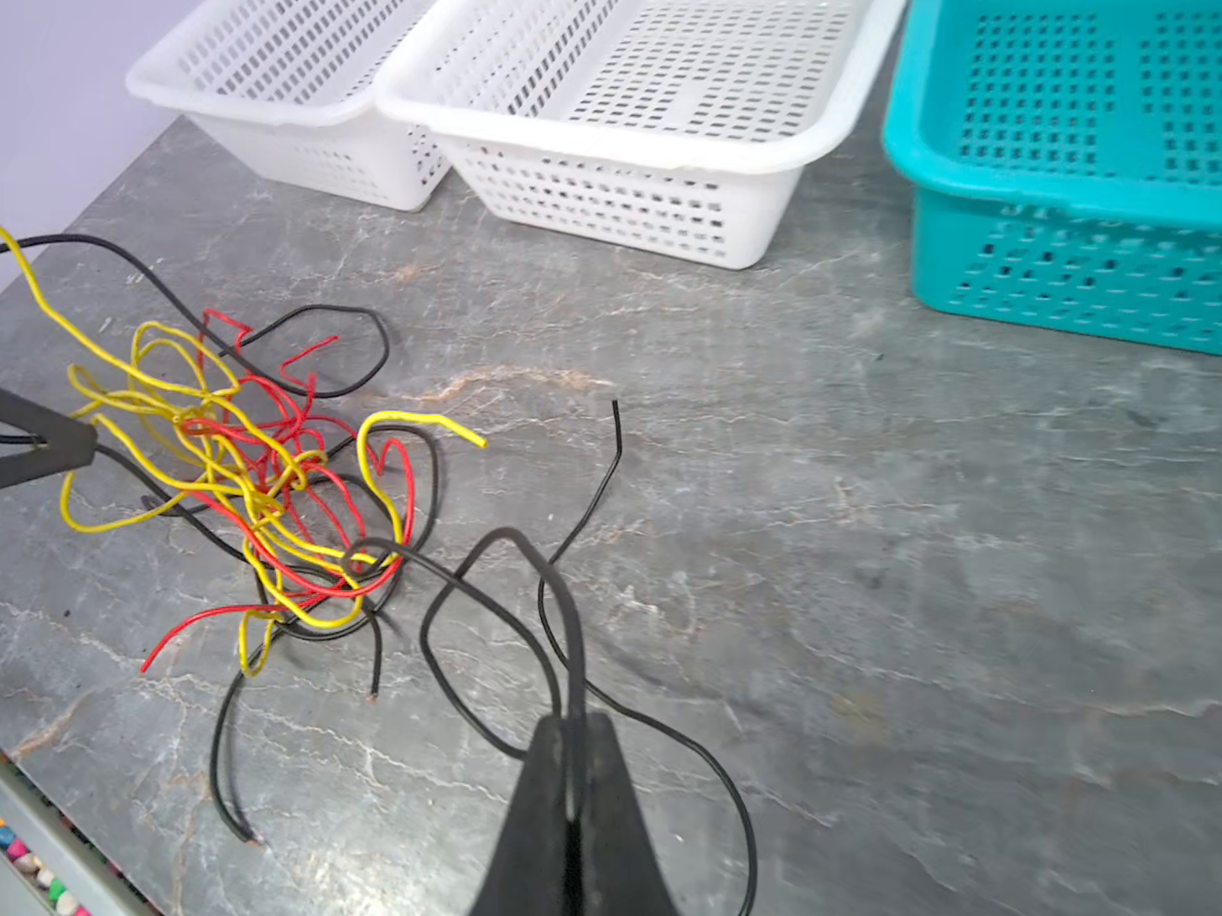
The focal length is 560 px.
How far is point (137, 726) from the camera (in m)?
0.290
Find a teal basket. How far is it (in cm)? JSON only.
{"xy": [1127, 120], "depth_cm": 33.2}
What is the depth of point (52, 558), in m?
0.358
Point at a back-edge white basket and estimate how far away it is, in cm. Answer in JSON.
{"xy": [630, 85], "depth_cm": 44.3}
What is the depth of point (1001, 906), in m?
0.191
